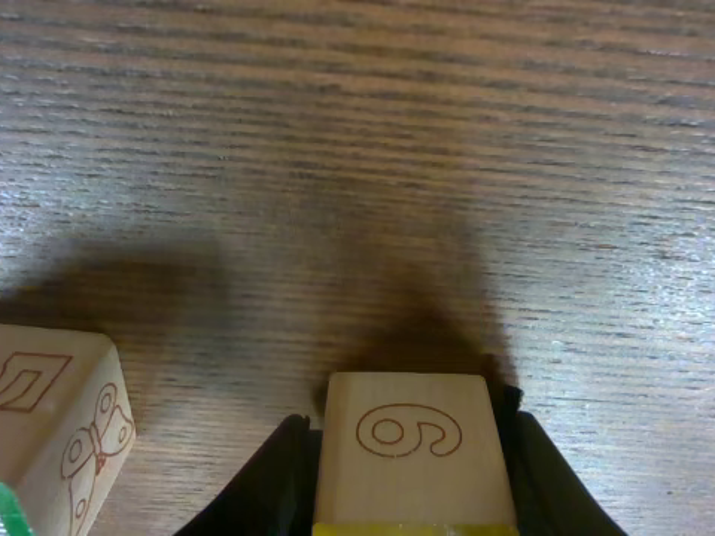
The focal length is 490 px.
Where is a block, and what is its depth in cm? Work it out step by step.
Pixel: (411, 471)
Endpoints: (321, 453), (501, 453)
Size in pixels = 501 - 321 = 180 px
Physical size ~ 2.8 cm
Distance = focal length * physical size / size in pixels = 490 * 2.8 / 180 = 7.6 cm
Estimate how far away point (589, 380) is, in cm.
9.5
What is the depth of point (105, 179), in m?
0.074
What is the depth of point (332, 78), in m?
0.067
